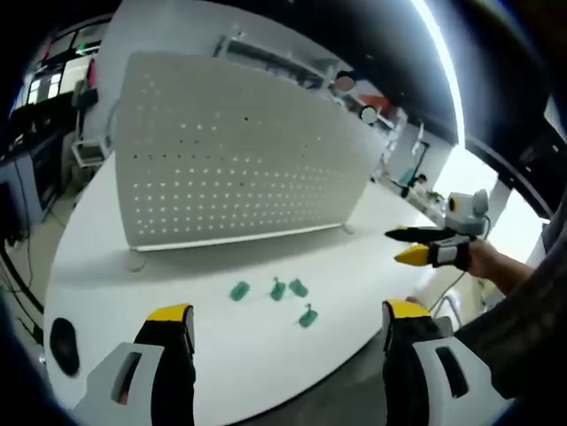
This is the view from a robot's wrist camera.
Looking at this photo, what's the depth of point x=166, y=113? [mm] Return JSON.
Answer: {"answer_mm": 207}
So how far away from us is point x=389, y=223 in this picture? [mm] Return JSON.
Answer: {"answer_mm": 948}
is point x=180, y=244 nearer to camera compared to point x=318, y=361
Return JSON.
Answer: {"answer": false}
